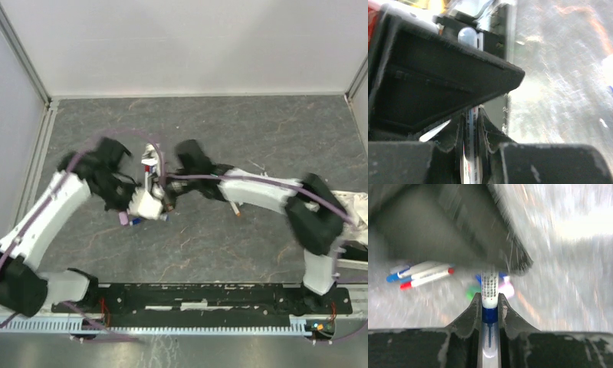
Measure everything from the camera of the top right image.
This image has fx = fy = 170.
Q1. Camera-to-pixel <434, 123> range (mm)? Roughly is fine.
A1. 94 millimeters.

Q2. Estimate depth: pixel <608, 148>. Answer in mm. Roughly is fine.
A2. 194 millimeters.

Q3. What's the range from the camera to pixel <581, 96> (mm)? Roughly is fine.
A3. 220 millimeters.

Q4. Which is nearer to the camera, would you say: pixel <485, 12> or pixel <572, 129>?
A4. Pixel <572, 129>.

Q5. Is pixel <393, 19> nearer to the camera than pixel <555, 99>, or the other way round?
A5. Pixel <393, 19>.

